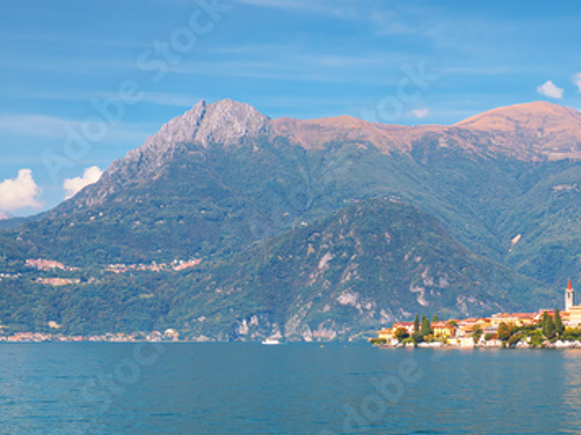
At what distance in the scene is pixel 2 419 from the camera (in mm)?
72213

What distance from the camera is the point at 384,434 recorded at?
63954 millimetres

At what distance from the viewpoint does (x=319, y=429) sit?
67275 millimetres

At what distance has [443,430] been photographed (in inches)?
2612
